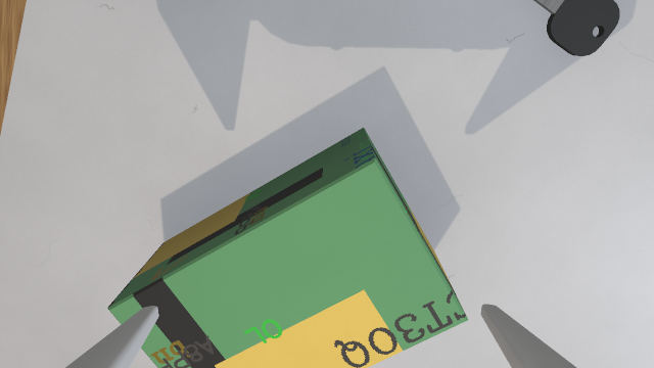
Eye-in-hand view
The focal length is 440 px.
From the lens, the box at column 297, row 274 is about 13.3 cm away.
Between the surface at column 598, row 338 and the surface at column 441, row 4, the nearer to the camera turns out to be the surface at column 441, row 4.
Going straight from the box at column 297, row 274 to the surface at column 598, row 338 covers 15.2 cm.
The estimated depth of the surface at column 602, row 239 from the camera is 18.3 cm.
Measured point to point, the surface at column 602, row 239 and the surface at column 117, row 167 are 20.1 cm apart.
The surface at column 117, row 167 has a depth from the camera of 17.6 cm.
